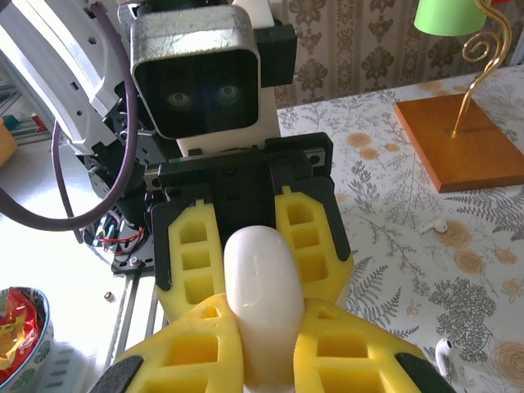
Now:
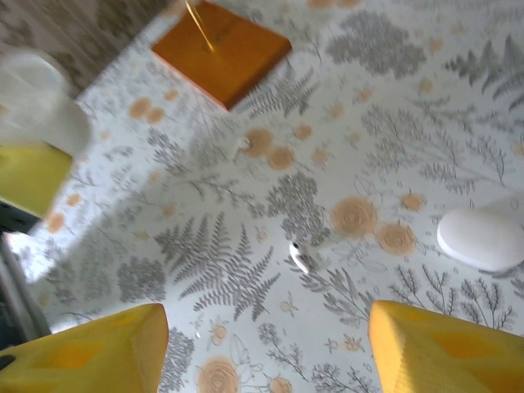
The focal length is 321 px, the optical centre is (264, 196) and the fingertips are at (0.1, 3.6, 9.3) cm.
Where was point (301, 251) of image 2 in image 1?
[449, 353]
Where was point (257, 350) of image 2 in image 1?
out of view
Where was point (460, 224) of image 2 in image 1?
out of view
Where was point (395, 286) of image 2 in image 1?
out of view
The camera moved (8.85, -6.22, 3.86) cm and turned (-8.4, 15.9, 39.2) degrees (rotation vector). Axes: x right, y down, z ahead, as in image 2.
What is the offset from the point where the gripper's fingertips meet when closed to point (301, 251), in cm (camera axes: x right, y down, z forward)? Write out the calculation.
Match in image 1: (449, 353)
Lens distortion: small
Without the rotation = (449, 353) rotated by (8.4, -15.9, -39.2) degrees = (379, 186)
Parallax in x = 379 - 301 = 78 px
Pixels from centre = 379 - 264 = 115 px
Depth = (focal length × move right - pixels from centre × move ahead) / parallax = (321 × 8.85 - 115 × 3.86) / 78 = (2840.85 - 443.9) / 78 = 2396.95 / 78 = 30.7 cm
Right of the camera = (x - centre x) × depth / focal length = (301 - 264) × 30.7 / 321 = 3.5 cm
Down from the camera = (y - centre y) × depth / focal length = (251 - 196) × 30.7 / 321 = 5.3 cm
From the fingertips = (right, down, depth) - fingertips = (3.5, 5.3, 30.7) - (0.1, 3.6, 9.3) = (3.4, 1.7, 21.4) cm
Between the fingers? no
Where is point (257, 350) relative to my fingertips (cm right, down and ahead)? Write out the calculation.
Match in image 1: out of view, so can't triangulate
Estimated depth ≈ 28.4 cm
Right of the camera = (x - centre x) × depth / focal length = (257 - 264) × 28.4 / 321 = -0.6 cm
Down from the camera = (y - centre y) × depth / focal length = (350 - 196) × 28.4 / 321 = 13.6 cm
From the fingertips = (right, down, depth) - fingertips = (-0.6, 13.6, 28.4) - (0.1, 3.6, 9.3) = (-0.7, 10.0, 19.1) cm
Between the fingers? no
